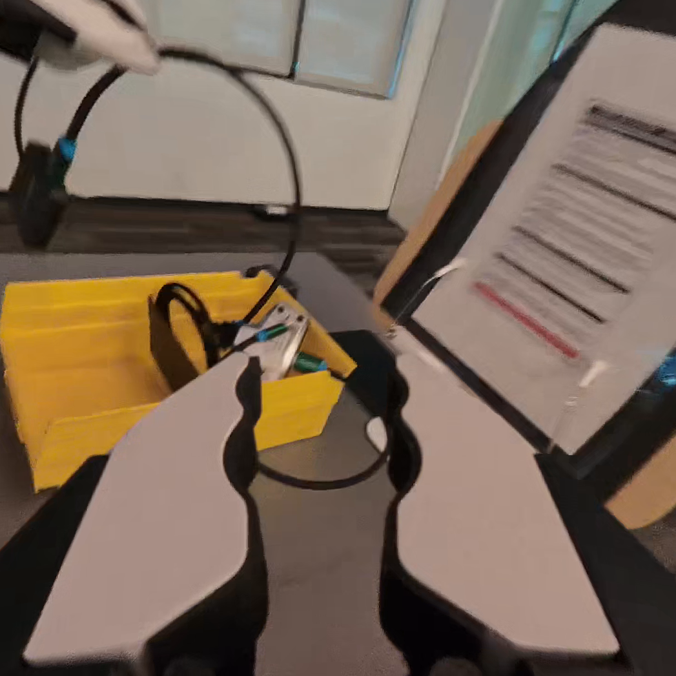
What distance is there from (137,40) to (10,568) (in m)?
0.339

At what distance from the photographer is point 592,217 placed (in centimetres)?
42.3

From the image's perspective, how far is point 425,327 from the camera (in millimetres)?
509

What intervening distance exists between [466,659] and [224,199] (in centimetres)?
339.3

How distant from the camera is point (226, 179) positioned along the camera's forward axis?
10.537 feet

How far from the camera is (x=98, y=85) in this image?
1.228 ft

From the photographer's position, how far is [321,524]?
47.0 cm

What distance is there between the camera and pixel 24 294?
0.512 meters

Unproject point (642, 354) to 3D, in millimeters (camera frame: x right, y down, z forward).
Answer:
(215, 14, 374)

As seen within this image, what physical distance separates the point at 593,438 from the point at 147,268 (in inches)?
26.45

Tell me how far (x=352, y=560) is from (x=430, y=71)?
3.644 metres

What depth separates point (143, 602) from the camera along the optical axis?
65mm

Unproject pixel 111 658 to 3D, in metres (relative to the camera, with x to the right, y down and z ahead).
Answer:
(-0.027, 0.039, 0.058)

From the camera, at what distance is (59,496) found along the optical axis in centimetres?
8.2

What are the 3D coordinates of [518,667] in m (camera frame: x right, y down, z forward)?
(0.021, 0.040, 0.059)

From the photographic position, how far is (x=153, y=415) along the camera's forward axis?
4.04 inches
